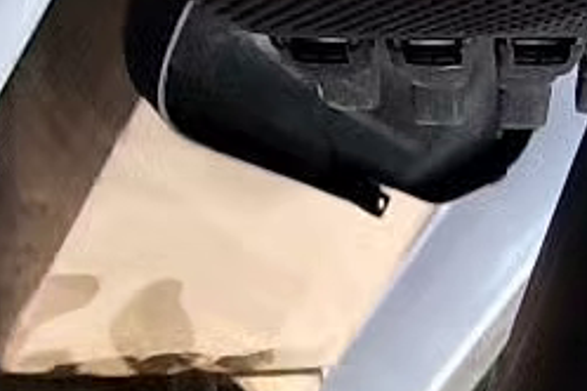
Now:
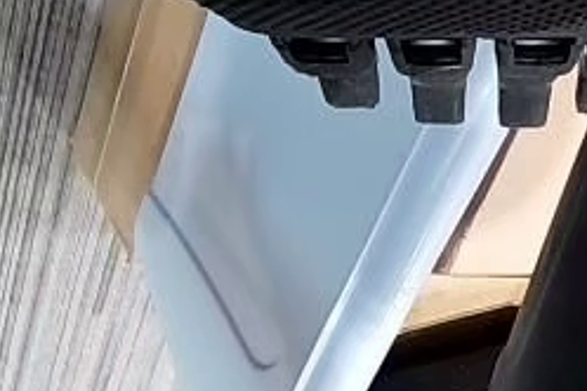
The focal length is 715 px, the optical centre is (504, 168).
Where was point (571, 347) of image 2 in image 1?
on the gripper
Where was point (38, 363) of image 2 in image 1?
out of view
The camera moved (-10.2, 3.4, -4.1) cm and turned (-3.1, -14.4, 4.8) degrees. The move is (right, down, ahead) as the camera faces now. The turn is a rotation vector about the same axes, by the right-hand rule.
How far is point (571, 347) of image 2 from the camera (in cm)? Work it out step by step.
Same point in image 1: it moves with the camera, so can't triangulate
Depth ≈ 6.6 cm
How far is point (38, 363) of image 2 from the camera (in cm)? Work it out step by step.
Same point in image 1: out of view, so can't triangulate
Depth ≈ 78.5 cm
